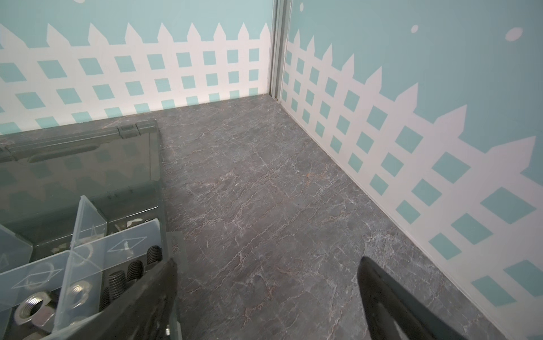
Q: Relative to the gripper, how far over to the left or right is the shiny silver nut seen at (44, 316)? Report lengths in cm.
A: left by 19.7 centimeters
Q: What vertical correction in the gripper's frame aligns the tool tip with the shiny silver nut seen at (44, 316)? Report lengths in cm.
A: down by 10.4 centimeters
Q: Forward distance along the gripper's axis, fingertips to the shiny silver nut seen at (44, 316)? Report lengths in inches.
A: 1.3 inches
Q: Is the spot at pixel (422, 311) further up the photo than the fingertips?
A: no
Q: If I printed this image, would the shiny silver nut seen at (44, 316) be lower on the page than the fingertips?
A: yes
